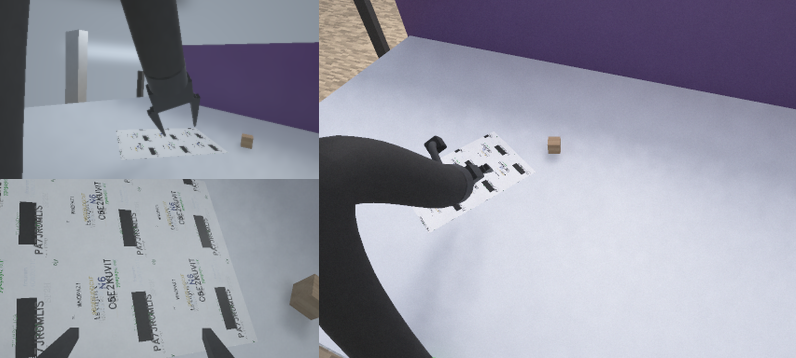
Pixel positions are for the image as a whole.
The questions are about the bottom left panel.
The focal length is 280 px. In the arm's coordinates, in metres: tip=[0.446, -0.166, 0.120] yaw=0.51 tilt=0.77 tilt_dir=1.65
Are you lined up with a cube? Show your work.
Cube: pixel (313, 297)
Going straight down, the gripper lands at: (114, 350)
Offset right in the picture ≈ 0.206 m
Offset up in the picture ≈ 0.063 m
Picture right, in the arm's axes = (cos(yaw), sin(yaw)) = (cos(0.51), sin(0.51)) = (0.873, 0.488)
Picture up, in the arm's axes = (-sin(yaw), cos(yaw)) = (-0.488, 0.873)
Move = offset right * picture right + offset up * picture up = 0.206 * (0.873, 0.488) + 0.063 * (-0.488, 0.873) = (0.149, 0.156) m
New position = tip + move = (0.446, -0.166) + (0.149, 0.156) = (0.595, -0.010) m
Length of the move = sqrt(0.149^2 + 0.156^2) = 0.216 m
Lined up (within 0.02 m)? 0.216 >= 0.02, so no
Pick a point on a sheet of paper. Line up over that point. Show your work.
Sheet of paper: pixel (67, 267)
Going straight down, the gripper lands at: (114, 350)
Offset right in the picture ≈ -0.047 m
Offset up in the picture ≈ 0.066 m
Picture right, in the arm's axes = (cos(yaw), sin(yaw)) = (cos(0.51), sin(0.51)) = (0.873, 0.488)
Picture up, in the arm's axes = (-sin(yaw), cos(yaw)) = (-0.488, 0.873)
Move = offset right * picture right + offset up * picture up = -0.047 * (0.873, 0.488) + 0.066 * (-0.488, 0.873) = (-0.073, 0.035) m
New position = tip + move = (0.446, -0.166) + (-0.073, 0.035) = (0.373, -0.131) m
Length of the move = sqrt((-0.073)^2 + 0.035^2) = 0.081 m
Lined up already (within 0.02 m)? 0.081 >= 0.02, so no
